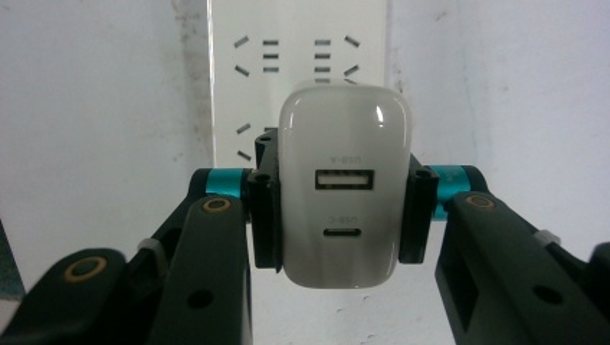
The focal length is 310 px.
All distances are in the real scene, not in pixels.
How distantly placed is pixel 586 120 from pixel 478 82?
0.225ft

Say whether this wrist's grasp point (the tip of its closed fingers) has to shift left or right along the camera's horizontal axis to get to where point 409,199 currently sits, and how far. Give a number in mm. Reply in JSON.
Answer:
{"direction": "right", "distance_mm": 21}

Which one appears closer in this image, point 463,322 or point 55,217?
point 463,322

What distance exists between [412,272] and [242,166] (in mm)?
128

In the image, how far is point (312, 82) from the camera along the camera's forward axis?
15.4cm

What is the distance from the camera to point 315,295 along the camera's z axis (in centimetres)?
20.4

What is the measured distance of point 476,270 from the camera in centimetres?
6.3

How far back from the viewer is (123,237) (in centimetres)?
20.0

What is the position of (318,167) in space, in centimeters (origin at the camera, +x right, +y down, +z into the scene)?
(0.4, -0.1, 8.5)

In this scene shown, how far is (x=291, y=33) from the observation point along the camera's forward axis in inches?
5.93

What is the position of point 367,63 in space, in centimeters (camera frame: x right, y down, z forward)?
(3.1, -5.3, 15.2)

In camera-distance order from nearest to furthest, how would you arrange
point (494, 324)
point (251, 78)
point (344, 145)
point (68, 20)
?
point (494, 324) < point (344, 145) < point (251, 78) < point (68, 20)

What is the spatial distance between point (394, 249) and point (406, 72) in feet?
0.41

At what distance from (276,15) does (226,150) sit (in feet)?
0.23

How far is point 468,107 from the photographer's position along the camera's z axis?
0.602 feet

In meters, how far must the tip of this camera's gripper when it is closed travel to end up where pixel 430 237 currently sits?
0.12

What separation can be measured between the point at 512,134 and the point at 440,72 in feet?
0.19

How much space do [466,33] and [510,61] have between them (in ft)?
0.10

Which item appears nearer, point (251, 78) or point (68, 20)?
point (251, 78)

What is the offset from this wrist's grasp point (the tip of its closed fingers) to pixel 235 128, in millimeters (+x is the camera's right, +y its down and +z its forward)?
(-44, -29, 46)

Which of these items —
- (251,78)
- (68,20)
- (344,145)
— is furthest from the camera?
(68,20)

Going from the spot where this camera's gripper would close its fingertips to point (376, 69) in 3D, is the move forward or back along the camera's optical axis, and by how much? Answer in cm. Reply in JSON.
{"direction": "forward", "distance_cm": 4.0}

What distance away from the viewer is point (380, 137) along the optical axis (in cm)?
8.3

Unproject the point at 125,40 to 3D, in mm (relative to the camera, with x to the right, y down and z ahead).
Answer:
(-104, -76, 181)

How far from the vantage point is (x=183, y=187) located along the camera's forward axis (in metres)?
0.19

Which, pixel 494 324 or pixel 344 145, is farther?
pixel 344 145

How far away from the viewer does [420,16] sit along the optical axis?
0.18m
